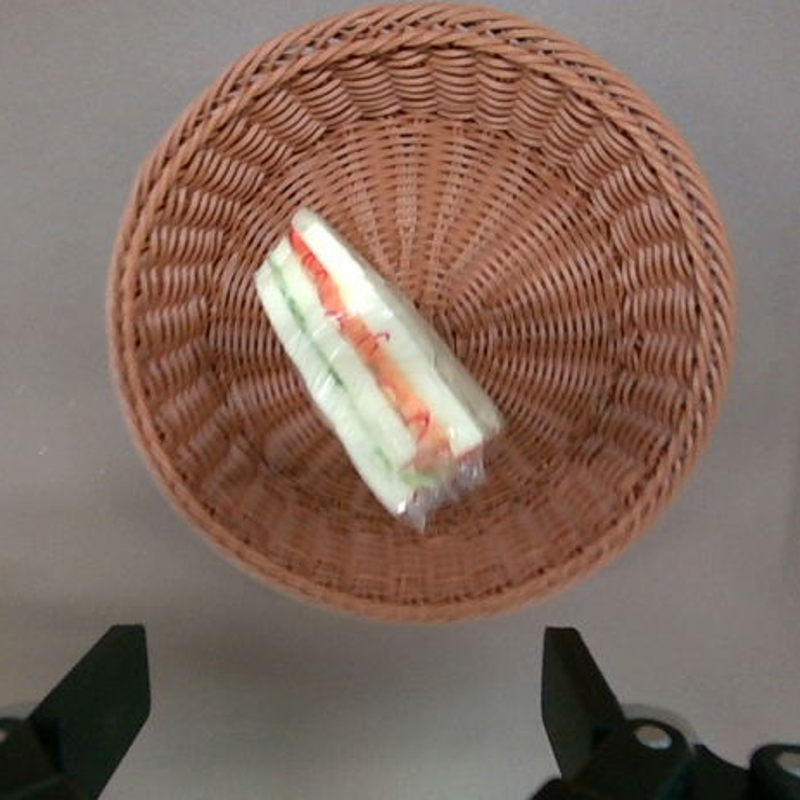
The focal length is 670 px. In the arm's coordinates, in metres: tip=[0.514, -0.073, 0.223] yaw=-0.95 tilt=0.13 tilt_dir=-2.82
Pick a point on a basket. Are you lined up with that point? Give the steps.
Basket: pixel (603, 310)
Where the gripper would land: (377, 484)
Offset right in the picture ≈ 0.111 m
Offset up in the picture ≈ 0.052 m
Picture right, in the arm's axes = (cos(yaw), sin(yaw)) = (cos(-0.95), sin(-0.95)) = (0.582, -0.813)
Picture up, in the arm's axes = (-sin(yaw), cos(yaw)) = (0.813, 0.582)
Move = offset right * picture right + offset up * picture up = 0.111 * (0.582, -0.813) + 0.052 * (0.813, 0.582) = (0.107, -0.060) m
New position = tip + move = (0.514, -0.073) + (0.107, -0.060) = (0.621, -0.133) m
Distance to move = sqrt(0.107^2 + (-0.060)^2) = 0.123 m
Lined up (within 0.02 m)? 0.123 >= 0.02, so no
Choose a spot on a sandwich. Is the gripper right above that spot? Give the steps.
Sandwich: pixel (370, 370)
Where the gripper would land: (377, 484)
Offset right in the picture ≈ -0.004 m
Offset up in the picture ≈ 0.040 m
Picture right, in the arm's axes = (cos(yaw), sin(yaw)) = (cos(-0.95), sin(-0.95)) = (0.582, -0.813)
Picture up, in the arm's axes = (-sin(yaw), cos(yaw)) = (0.813, 0.582)
Move = offset right * picture right + offset up * picture up = -0.004 * (0.582, -0.813) + 0.040 * (0.813, 0.582) = (0.030, 0.027) m
New position = tip + move = (0.514, -0.073) + (0.030, 0.027) = (0.544, -0.046) m
Distance to move = sqrt(0.030^2 + 0.027^2) = 0.040 m
Lined up (within 0.02 m)? 0.040 >= 0.02, so no
